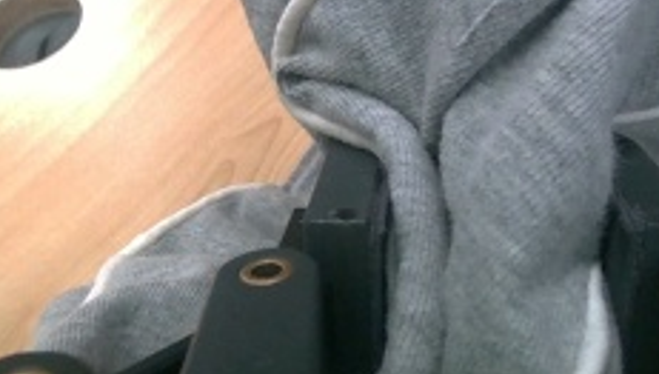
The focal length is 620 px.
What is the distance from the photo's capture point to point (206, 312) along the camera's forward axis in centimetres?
7.1

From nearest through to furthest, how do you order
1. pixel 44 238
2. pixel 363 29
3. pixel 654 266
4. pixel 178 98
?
pixel 654 266
pixel 363 29
pixel 44 238
pixel 178 98

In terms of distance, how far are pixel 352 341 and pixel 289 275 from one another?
0.014 metres

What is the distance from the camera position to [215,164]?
0.846ft

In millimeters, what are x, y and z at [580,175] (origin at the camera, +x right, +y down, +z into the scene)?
(32, -1, 76)

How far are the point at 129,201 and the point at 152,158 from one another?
0.020 m

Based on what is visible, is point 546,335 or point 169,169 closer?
point 546,335

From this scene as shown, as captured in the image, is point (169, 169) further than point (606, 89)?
Yes

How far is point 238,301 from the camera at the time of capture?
0.072 m

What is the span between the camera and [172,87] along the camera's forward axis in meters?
0.280

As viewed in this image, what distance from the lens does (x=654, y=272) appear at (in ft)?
0.237

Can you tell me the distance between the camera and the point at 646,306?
0.242 ft

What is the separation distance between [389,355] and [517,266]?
0.022 m

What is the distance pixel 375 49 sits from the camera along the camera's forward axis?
9.6cm

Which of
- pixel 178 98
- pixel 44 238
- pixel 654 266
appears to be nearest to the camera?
pixel 654 266

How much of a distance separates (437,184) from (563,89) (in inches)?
0.93

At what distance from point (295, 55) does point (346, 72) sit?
11mm

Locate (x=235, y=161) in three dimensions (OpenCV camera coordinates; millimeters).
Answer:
(-36, -10, 256)

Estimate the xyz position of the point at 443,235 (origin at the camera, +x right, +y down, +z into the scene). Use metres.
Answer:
(0.017, 0.007, 0.088)

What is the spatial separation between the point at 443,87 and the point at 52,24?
27.9 cm

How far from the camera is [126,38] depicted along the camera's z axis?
0.980ft

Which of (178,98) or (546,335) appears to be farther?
(178,98)

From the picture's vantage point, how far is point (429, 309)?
0.277 feet
